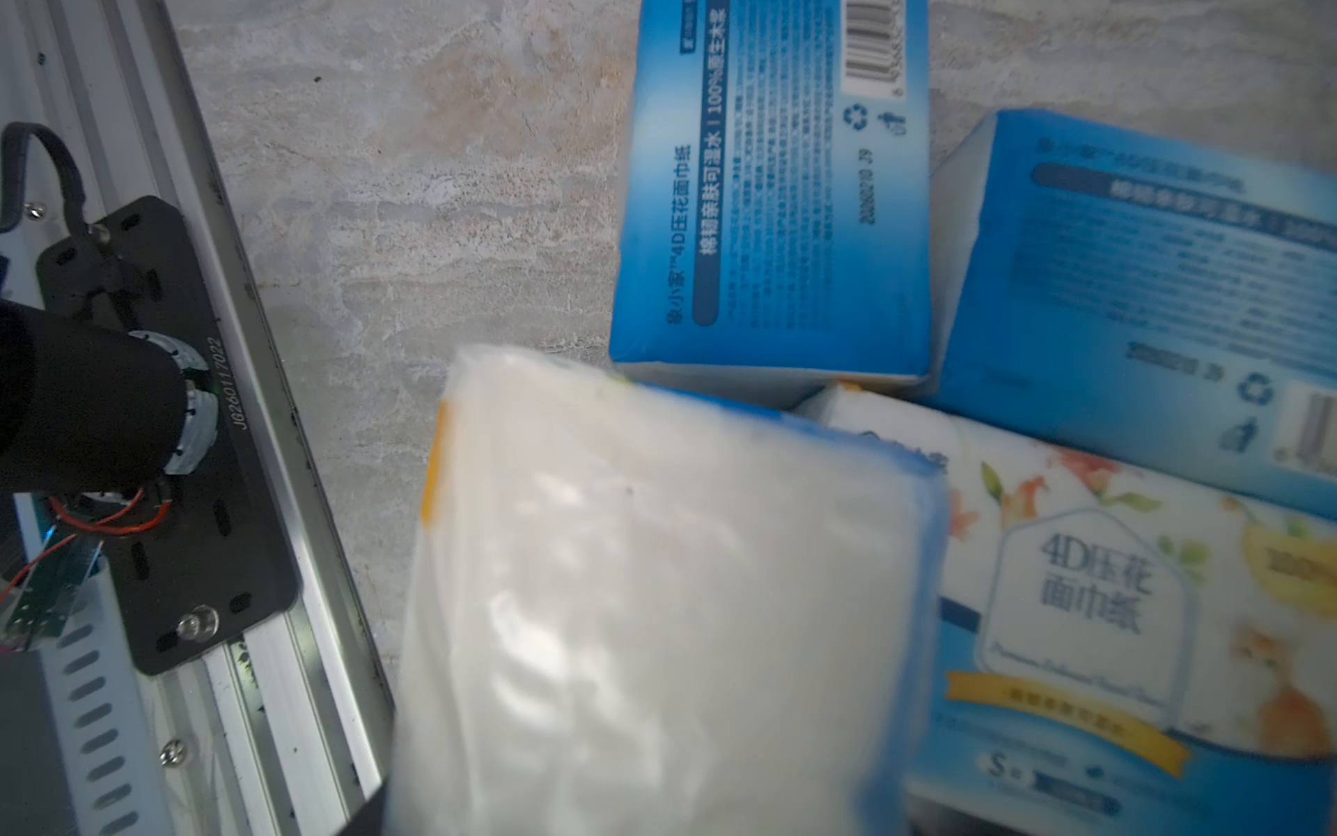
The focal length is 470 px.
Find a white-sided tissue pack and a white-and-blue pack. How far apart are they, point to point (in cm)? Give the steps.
White-sided tissue pack: at (773, 276), depth ≈ 13.3 cm
White-and-blue pack: at (1135, 259), depth ≈ 12.6 cm
Difference in the image plane ≈ 9.6 cm
Depth difference = 13.3 − 12.6 = 0.7 cm
Straight-line distance = √(difference in the image plane² + depth difference²) = √(9.6² + 0.7²) = 9.6 cm
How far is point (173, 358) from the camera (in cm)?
20.3
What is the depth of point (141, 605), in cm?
19.8
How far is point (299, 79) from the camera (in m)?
0.238
